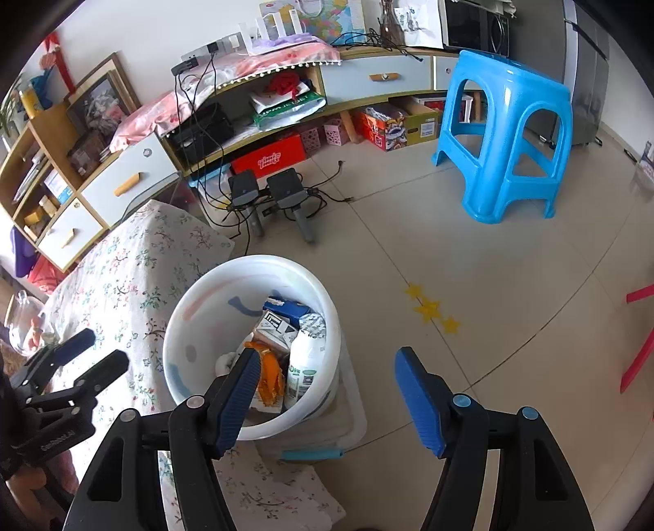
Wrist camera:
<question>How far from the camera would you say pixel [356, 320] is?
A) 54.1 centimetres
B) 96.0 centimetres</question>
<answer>A</answer>
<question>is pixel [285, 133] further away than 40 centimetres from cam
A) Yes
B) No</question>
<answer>A</answer>
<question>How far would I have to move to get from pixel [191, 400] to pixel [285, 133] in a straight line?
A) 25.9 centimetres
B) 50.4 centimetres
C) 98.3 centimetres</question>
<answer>C</answer>
